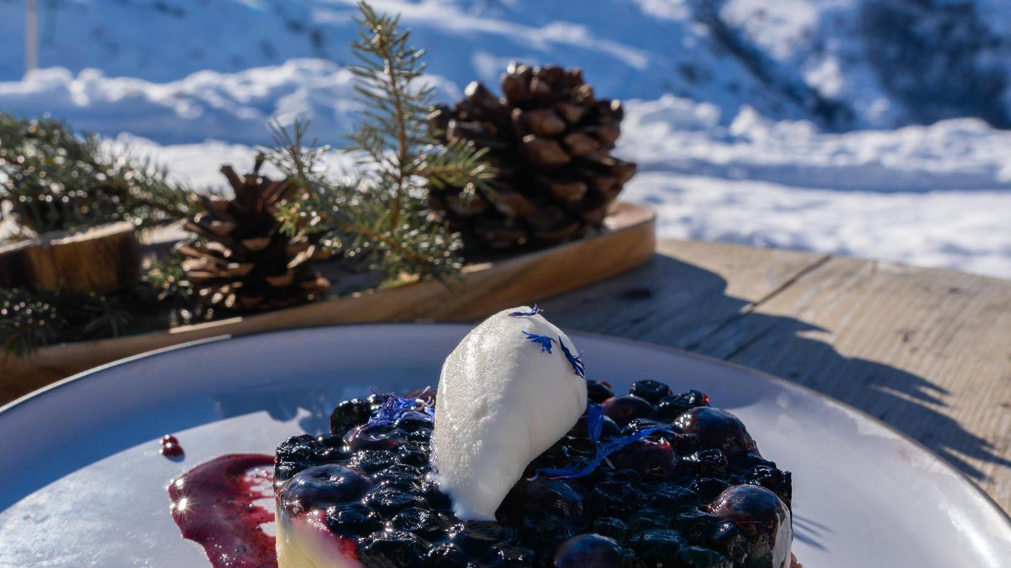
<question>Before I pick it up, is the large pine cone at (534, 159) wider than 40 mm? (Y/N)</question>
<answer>Y</answer>
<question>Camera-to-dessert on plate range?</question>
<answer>210 mm</answer>
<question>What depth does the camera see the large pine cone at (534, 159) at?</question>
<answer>418 mm</answer>
